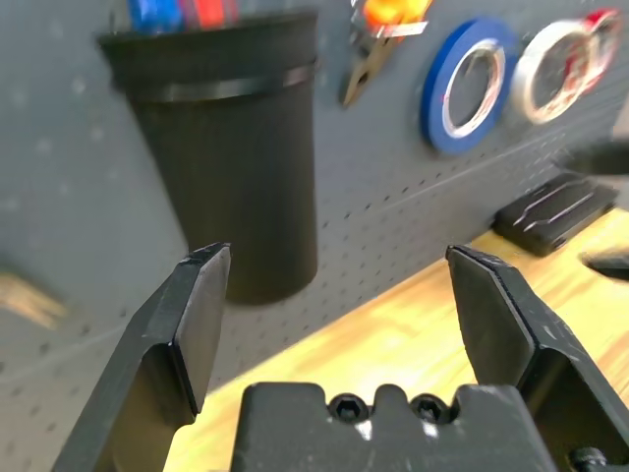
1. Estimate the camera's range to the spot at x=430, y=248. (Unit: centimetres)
46.7 centimetres
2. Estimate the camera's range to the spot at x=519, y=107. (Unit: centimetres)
38.3 centimetres
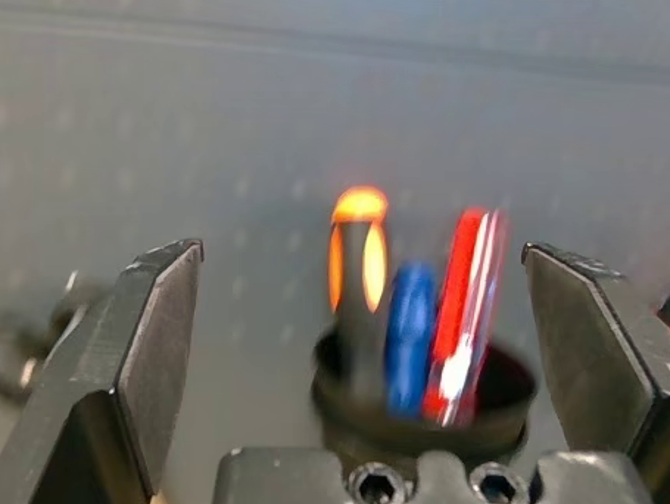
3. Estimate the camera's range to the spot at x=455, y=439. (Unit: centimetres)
18.6 centimetres
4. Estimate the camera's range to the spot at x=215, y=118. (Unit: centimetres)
23.6 centimetres
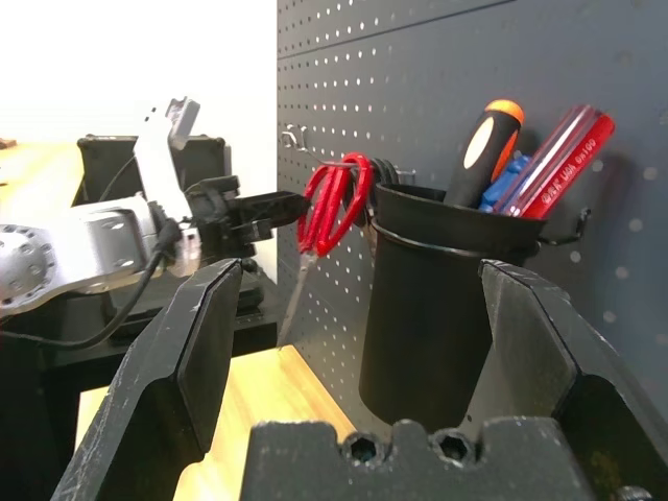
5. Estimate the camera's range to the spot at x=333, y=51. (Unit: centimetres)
43.4 centimetres
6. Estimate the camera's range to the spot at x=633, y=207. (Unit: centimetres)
19.5 centimetres
